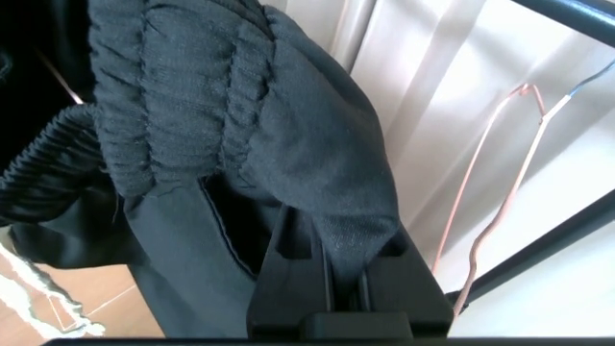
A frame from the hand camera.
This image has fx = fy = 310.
How far is the spot at (x=420, y=189) from where the picture was taken? -> 792 mm
How far is the spot at (x=494, y=156) from where the picture was taken? -> 594 mm
How far is the spot at (x=407, y=145) from where the picture was taken? -> 706 mm
How far is the spot at (x=445, y=134) from where the picture was taken? -> 650 mm
